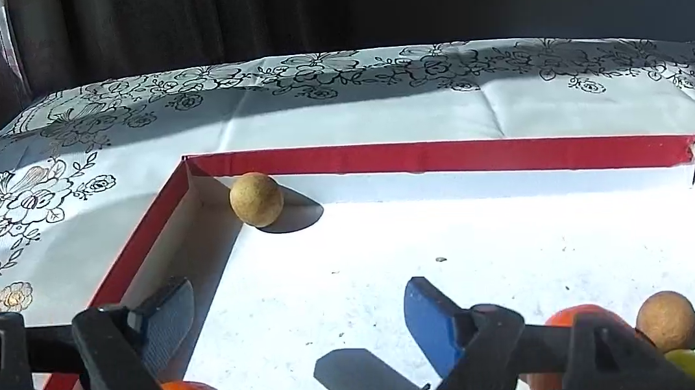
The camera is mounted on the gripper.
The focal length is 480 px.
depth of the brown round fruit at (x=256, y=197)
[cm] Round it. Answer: 25
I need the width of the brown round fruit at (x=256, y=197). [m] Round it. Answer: 0.03
